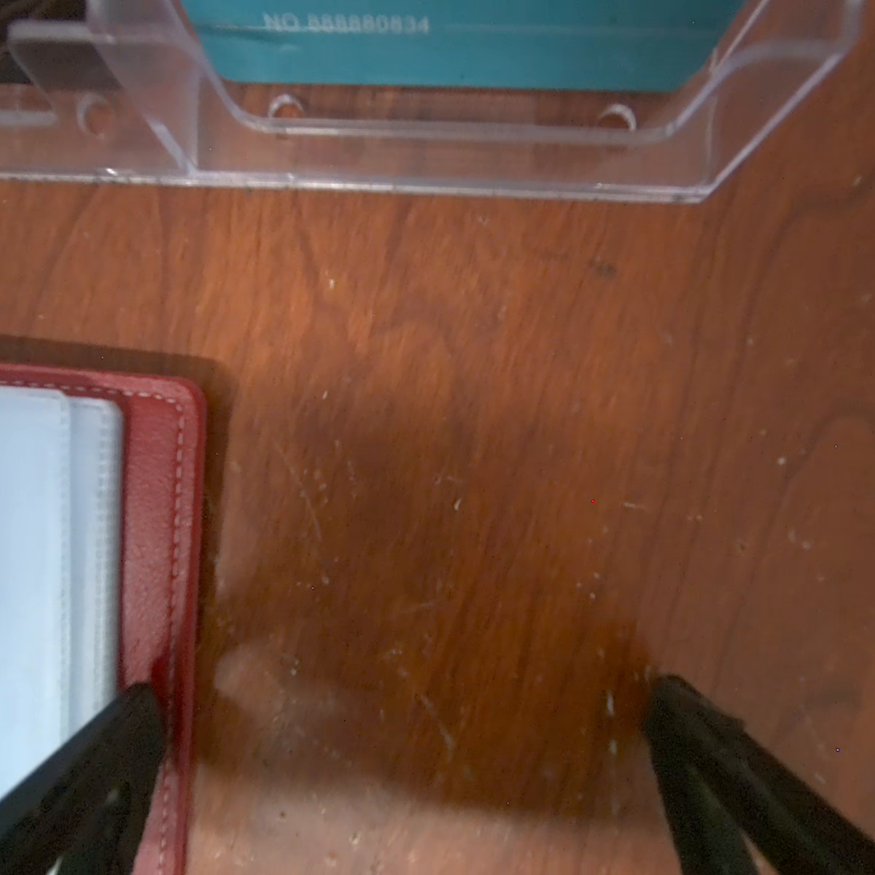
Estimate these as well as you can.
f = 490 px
How does the arm need to move the fingertips, in the gripper frame, to reach the teal credit card (centimeters)? Return JSON. Positive means left and up and forward.
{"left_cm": -1.0, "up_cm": 10.4, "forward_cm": 3.7}

What lateral correction lines the TCP up with the red card holder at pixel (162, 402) (centimeters)? Return JSON. Use signs: + is left.
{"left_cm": 4.4}

in gripper-cam coordinates, is the red card holder an up move or a down move? Return JSON.
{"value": "up"}

Distance the end effector must still advance to draw level with the red card holder (centimeters)? Return JSON.
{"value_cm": 2.4}

